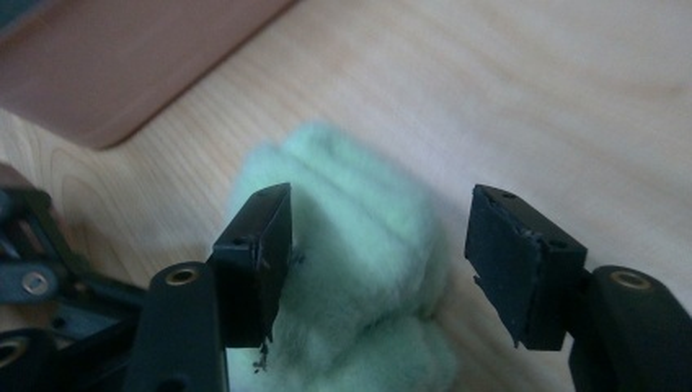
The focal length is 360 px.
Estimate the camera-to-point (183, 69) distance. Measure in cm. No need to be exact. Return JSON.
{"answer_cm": 20}
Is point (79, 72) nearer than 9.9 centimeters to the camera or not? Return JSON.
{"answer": false}
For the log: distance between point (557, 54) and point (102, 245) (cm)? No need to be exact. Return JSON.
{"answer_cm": 24}
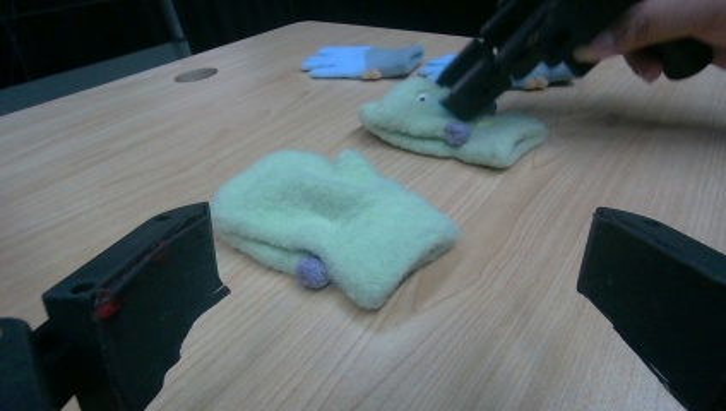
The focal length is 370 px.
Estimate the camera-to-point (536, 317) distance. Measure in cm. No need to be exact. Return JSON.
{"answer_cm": 15}
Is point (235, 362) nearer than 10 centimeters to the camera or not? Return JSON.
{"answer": false}
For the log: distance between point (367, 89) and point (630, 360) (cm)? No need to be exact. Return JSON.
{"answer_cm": 29}
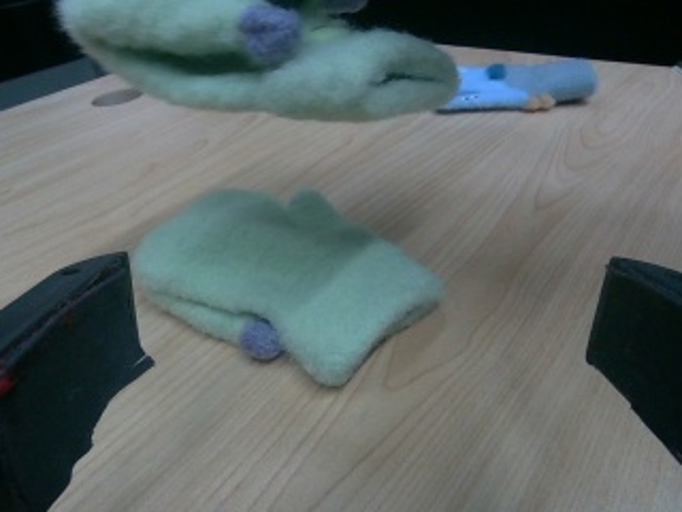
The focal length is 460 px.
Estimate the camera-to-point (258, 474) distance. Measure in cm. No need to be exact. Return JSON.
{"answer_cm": 13}
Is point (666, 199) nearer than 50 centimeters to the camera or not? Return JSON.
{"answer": true}
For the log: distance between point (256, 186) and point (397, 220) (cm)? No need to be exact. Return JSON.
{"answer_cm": 9}
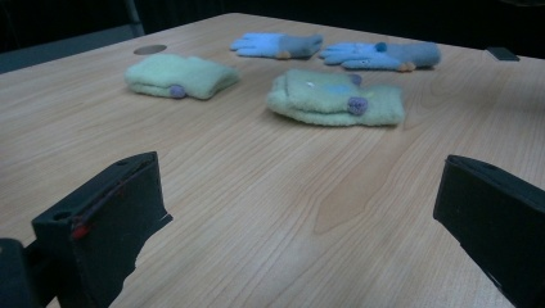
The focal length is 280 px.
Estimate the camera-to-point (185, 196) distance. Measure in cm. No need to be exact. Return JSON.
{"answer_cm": 18}
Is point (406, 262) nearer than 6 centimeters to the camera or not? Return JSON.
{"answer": false}
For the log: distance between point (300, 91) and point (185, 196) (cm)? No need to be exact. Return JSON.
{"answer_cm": 12}
